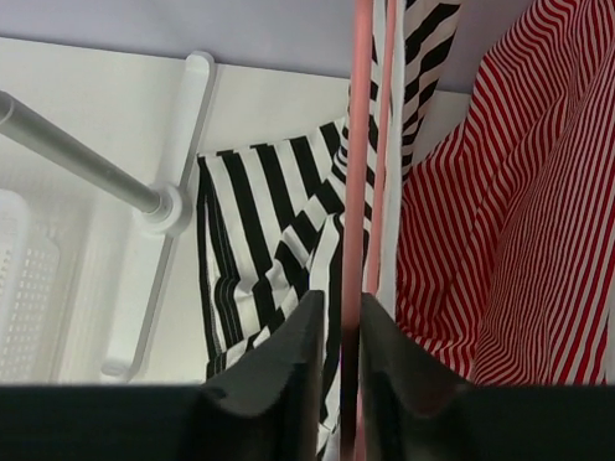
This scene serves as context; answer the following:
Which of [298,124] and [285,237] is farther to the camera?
[298,124]

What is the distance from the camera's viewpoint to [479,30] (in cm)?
42.0

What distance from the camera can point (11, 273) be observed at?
1.487 feet

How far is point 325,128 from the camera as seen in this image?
54.3 cm

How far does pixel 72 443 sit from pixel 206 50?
587mm

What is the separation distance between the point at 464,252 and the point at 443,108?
16.7 cm

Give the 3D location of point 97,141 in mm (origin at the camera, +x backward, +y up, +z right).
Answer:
(-591, 104, -247)

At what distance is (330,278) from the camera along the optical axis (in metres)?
0.452

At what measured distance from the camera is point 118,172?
0.430 metres

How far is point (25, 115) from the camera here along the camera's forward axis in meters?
0.319

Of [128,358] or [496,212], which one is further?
[128,358]

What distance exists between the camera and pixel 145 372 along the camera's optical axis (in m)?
0.520

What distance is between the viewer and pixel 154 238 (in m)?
0.530

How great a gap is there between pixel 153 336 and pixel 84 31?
1.191 ft

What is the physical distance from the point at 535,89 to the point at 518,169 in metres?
0.068

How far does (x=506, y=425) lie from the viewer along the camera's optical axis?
31 millimetres

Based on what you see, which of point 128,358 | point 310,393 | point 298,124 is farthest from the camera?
point 298,124

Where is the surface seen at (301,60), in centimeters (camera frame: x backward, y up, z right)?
(-54.4, 19.0, -0.5)

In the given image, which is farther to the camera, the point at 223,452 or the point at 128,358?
the point at 128,358

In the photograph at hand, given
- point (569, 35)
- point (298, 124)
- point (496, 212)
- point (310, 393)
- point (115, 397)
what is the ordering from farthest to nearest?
point (298, 124)
point (496, 212)
point (569, 35)
point (310, 393)
point (115, 397)

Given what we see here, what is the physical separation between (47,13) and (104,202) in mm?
219

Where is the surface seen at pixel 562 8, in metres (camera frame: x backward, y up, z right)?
(-0.329, 0.157, 0.180)

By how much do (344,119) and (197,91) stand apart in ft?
0.559
